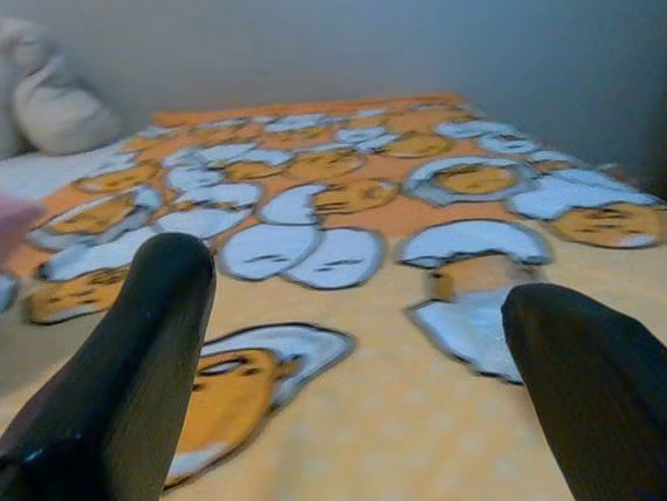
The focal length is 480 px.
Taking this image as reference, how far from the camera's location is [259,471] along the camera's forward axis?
0.28 m

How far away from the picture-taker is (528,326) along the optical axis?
0.10 m

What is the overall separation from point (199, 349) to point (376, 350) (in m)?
0.28

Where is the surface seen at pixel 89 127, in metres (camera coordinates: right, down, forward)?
(-0.538, -0.272, 1.033)

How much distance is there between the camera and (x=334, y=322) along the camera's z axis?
396mm

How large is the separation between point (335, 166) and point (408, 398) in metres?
0.51

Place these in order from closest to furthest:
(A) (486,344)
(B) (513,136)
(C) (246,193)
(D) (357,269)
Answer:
(A) (486,344)
(D) (357,269)
(C) (246,193)
(B) (513,136)

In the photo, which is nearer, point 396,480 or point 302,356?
point 396,480

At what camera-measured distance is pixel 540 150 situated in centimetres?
75.7

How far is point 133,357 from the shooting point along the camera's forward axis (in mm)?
65

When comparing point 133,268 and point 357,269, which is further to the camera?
point 357,269

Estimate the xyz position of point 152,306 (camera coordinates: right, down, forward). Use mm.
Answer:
(-29, 9, 75)

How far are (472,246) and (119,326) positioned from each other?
0.46 metres

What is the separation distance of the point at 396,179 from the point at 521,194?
173mm

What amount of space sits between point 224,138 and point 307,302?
0.65 m

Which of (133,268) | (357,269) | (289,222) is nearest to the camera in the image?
(133,268)

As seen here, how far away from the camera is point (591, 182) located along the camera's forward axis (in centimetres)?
61.9

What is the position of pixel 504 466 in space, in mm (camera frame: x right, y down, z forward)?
(97, 122, 269)

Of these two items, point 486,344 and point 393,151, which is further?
point 393,151

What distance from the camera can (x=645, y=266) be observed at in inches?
17.10

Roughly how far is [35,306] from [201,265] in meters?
0.45

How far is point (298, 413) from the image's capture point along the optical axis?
1.027 feet

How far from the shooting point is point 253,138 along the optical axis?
0.96 metres
